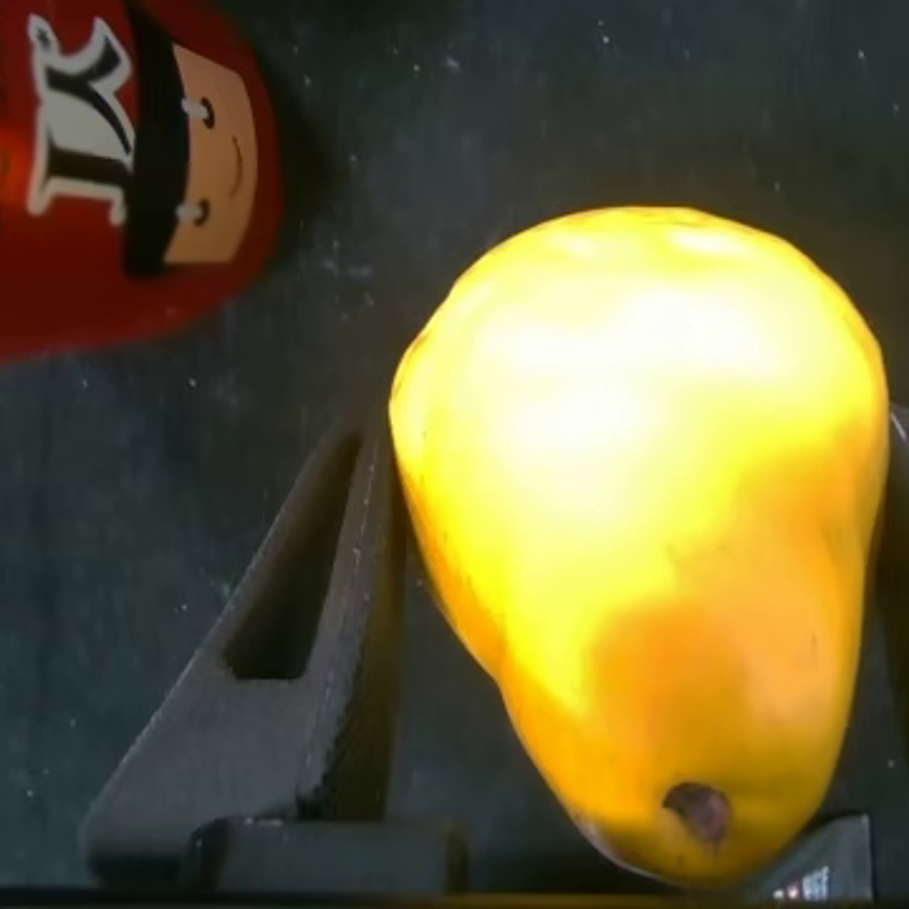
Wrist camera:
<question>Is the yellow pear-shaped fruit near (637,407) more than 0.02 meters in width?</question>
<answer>yes</answer>
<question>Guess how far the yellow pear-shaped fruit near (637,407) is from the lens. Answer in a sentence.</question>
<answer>The yellow pear-shaped fruit near (637,407) is at a depth of 0.089 meters.</answer>
